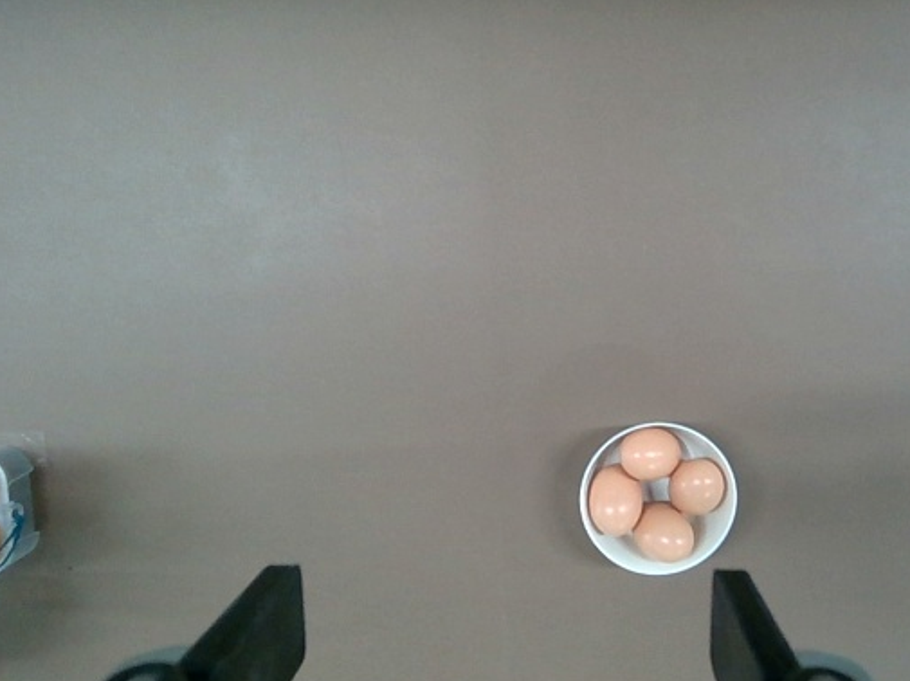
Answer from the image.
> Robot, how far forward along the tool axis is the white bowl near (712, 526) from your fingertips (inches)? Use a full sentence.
Projected onto the approach axis, the distance from the fingertips to the white bowl near (712, 526) comes to 14.3 in.
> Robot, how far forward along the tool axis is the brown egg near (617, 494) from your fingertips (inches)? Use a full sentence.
Projected onto the approach axis, the distance from the fingertips to the brown egg near (617, 494) comes to 13.9 in.
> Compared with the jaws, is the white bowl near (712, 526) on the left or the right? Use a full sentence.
With the gripper as reference, the white bowl near (712, 526) sits to the right.
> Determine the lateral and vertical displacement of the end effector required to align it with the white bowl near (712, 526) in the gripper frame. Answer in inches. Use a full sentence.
The alignment correction needed for the white bowl near (712, 526) in the gripper's own frame is 5.3 in to the right and 5.3 in down.
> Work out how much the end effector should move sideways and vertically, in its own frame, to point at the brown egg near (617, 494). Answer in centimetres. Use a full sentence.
To line the gripper up with the brown egg near (617, 494) in its own frame, it should move 5.8 cm to the right and 10.6 cm down.
